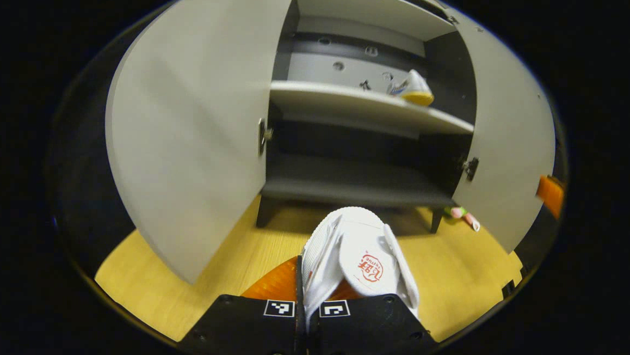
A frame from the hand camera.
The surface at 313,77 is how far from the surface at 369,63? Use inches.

7.8 inches.

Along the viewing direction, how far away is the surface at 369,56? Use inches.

16.7 inches.

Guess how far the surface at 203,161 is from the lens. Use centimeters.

12.9 centimeters.

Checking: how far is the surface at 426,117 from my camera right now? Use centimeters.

28.0 centimeters.

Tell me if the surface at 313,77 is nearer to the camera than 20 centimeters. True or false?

False.

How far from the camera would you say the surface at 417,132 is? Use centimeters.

48.6 centimeters.

